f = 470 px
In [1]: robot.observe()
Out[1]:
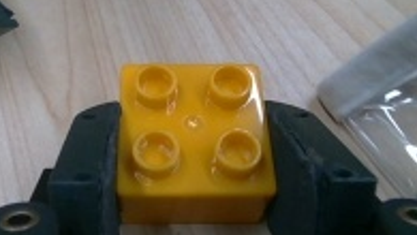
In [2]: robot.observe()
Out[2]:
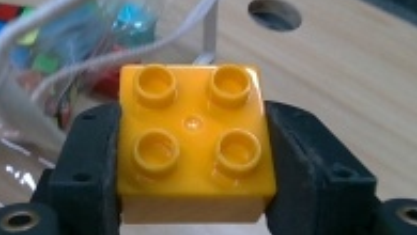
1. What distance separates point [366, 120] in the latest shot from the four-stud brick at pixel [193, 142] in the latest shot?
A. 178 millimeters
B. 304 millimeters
B
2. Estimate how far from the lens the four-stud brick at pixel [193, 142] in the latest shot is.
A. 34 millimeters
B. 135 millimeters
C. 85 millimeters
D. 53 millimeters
C
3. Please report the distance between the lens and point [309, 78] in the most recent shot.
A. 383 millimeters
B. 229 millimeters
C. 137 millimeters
A
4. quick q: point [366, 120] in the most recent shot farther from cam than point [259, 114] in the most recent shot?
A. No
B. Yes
B
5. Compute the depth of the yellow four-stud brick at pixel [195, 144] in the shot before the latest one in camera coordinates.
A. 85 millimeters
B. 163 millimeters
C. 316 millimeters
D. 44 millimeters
A
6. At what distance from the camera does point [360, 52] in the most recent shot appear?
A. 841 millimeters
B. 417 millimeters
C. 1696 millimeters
B
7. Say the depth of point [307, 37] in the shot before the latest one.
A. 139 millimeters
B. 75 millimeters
A
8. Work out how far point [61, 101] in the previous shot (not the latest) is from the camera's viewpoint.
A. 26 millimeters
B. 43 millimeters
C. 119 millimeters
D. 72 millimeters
C
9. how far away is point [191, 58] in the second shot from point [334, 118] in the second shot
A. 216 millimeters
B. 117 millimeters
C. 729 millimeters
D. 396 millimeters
B
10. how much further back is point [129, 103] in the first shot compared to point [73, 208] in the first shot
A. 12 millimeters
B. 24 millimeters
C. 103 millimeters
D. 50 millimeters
B
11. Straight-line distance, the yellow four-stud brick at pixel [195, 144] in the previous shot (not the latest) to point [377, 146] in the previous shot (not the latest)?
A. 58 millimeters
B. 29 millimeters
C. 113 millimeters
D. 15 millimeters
A
